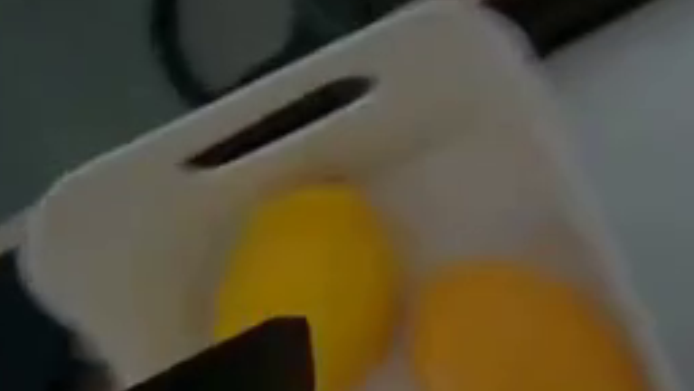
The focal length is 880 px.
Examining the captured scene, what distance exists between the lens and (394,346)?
0.991 ft

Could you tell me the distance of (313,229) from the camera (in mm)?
274

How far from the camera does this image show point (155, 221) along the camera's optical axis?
0.281 meters

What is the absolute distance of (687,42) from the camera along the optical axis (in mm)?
291

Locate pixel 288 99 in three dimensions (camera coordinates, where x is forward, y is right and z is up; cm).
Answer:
(26.3, -1.5, 2.7)

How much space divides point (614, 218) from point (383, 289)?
0.082 meters

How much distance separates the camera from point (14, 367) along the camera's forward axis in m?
0.332

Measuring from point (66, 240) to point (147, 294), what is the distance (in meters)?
0.028

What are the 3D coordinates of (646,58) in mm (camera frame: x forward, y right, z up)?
(296, 104, 49)

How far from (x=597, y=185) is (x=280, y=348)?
0.214 metres

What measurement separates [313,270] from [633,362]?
0.323 feet

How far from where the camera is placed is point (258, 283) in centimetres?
27.8

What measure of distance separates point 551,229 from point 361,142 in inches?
2.78

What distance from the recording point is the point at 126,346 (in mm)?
290

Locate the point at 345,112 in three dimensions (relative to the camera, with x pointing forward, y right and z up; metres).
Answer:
(0.262, 0.001, 0.024)

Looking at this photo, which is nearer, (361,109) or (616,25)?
(361,109)

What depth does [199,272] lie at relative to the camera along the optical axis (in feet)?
0.965

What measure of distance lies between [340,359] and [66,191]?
92 mm

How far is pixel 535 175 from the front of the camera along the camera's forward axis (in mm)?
299
